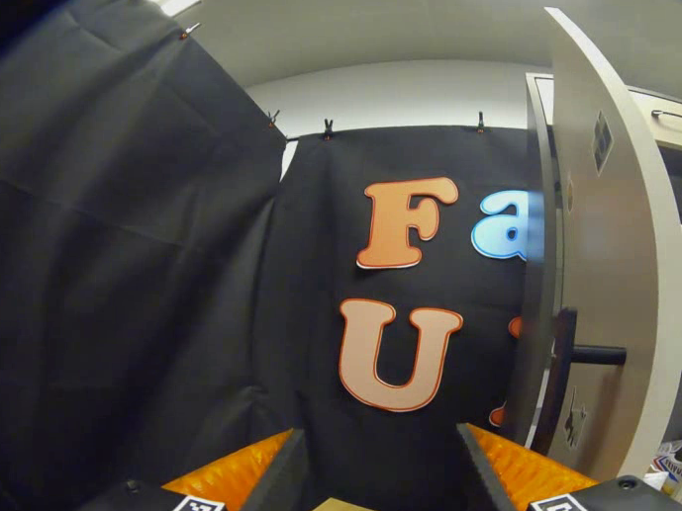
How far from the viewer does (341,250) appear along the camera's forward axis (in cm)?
87.3

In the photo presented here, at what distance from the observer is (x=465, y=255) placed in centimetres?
73.3

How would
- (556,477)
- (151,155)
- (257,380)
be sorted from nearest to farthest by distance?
(556,477), (151,155), (257,380)

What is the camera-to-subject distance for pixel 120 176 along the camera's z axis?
1.552ft

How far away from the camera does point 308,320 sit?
2.727ft

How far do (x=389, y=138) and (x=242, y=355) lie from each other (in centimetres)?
86.3

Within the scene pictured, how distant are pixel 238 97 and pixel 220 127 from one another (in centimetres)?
15.3

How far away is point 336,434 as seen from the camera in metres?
0.735

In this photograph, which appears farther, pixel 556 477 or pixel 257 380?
pixel 257 380

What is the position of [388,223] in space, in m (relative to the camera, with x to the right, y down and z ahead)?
(0.127, -0.098, 0.845)

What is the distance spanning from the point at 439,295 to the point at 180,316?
595 millimetres

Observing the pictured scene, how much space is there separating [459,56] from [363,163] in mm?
1543

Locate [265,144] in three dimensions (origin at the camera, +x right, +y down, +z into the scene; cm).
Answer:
(-24.5, -40.2, 93.7)

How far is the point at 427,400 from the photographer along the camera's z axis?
0.660 metres

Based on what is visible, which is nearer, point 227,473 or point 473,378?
point 227,473

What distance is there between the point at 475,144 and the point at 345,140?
438mm

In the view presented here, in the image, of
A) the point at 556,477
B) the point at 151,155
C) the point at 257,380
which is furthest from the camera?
the point at 257,380

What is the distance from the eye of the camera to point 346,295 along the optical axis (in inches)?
32.44

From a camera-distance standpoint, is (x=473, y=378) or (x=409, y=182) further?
(x=409, y=182)

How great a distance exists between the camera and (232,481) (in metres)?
0.080

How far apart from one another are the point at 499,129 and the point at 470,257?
0.518 meters

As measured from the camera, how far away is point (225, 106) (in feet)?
2.416

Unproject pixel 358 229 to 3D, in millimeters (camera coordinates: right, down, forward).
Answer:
(48, -81, 874)
